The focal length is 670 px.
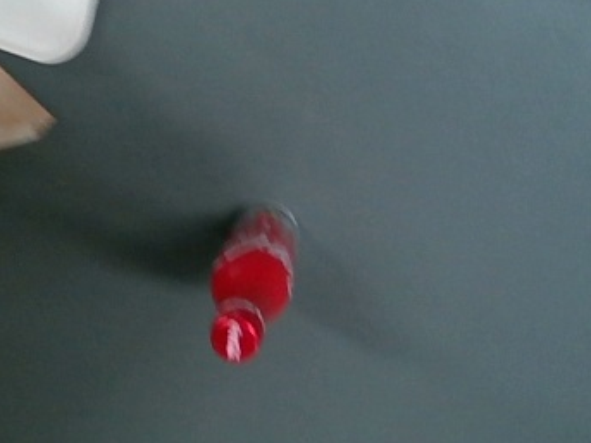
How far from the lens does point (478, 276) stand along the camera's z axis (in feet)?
1.780

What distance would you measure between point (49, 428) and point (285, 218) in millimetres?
310

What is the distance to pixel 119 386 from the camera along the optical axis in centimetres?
58.6

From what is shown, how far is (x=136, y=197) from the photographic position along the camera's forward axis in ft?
1.749

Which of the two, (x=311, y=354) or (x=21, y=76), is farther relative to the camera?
(x=311, y=354)

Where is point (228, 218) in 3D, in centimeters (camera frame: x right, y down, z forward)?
(-5.5, -0.3, 53.6)

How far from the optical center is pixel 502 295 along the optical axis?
54.6cm

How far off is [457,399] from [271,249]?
0.805ft

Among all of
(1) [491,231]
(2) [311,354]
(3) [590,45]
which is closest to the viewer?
(3) [590,45]

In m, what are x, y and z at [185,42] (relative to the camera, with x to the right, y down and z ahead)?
(-0.084, -0.135, 0.497)

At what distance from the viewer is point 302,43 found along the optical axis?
495 millimetres

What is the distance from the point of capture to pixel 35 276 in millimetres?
557

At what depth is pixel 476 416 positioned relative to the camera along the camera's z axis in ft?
1.900

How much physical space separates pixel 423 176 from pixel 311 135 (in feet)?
0.299

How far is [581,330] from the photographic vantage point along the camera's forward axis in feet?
1.813

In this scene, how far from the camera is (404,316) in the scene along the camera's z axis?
0.555m

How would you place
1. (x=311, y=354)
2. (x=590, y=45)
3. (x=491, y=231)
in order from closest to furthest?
(x=590, y=45) → (x=491, y=231) → (x=311, y=354)

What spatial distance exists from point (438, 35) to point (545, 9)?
7.3 cm

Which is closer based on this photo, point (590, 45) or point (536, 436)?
point (590, 45)

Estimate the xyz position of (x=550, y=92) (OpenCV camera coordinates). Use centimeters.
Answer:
(18.2, -9.3, 50.0)

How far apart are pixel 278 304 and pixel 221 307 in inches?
1.96

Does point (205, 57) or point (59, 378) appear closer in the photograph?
point (205, 57)

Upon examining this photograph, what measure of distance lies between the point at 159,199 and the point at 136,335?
12.7 centimetres
